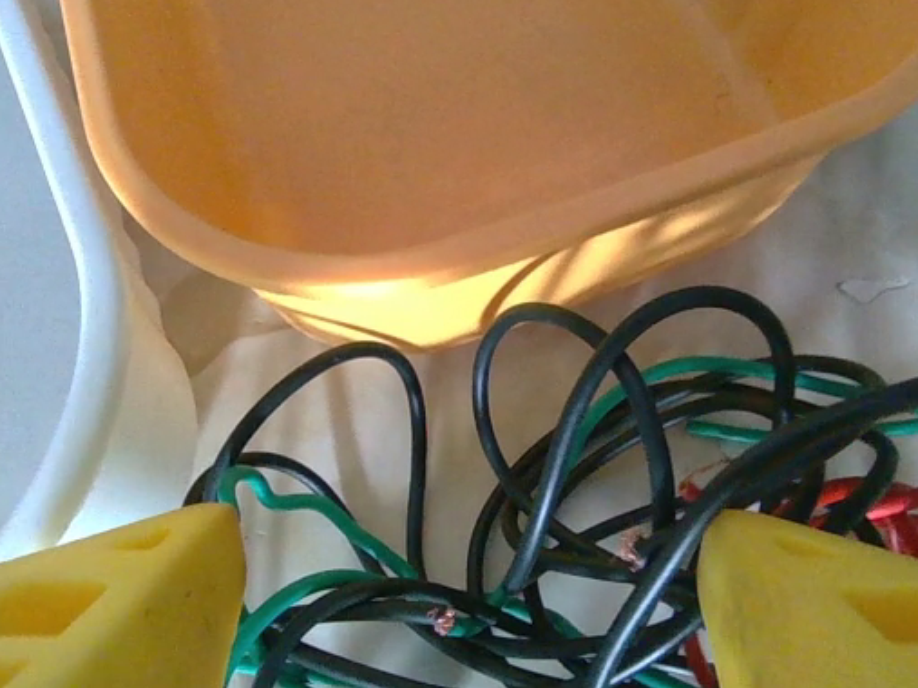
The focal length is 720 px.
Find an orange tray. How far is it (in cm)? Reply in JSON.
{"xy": [493, 62], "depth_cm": 20.2}
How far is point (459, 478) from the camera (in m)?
0.15
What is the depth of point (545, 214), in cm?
10.7
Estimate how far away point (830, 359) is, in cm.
14.7
